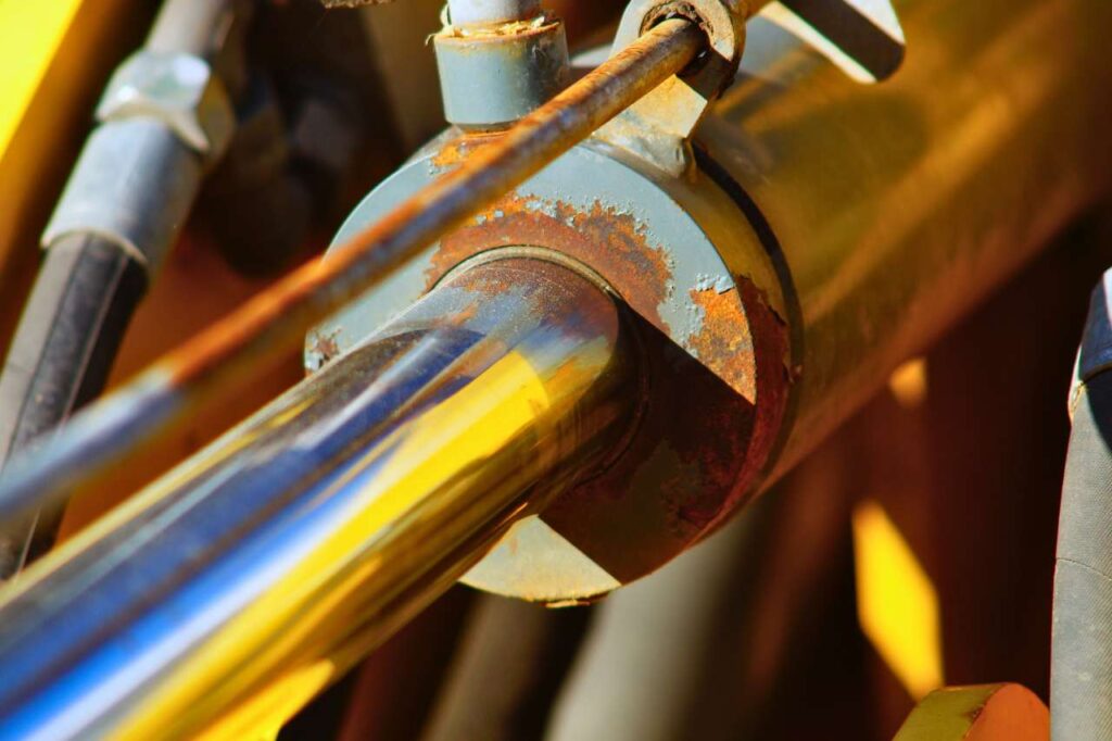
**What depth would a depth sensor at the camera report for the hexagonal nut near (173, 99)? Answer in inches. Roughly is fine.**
approx. 24 in

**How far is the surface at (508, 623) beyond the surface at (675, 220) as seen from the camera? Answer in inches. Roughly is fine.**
approx. 8 in

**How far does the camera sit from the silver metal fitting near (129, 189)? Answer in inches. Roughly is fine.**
approx. 23 in

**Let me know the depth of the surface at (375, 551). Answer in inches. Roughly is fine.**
approx. 16 in

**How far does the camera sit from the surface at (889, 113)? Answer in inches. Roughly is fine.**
approx. 20 in

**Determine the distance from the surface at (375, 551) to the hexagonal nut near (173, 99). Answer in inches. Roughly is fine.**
approx. 9 in

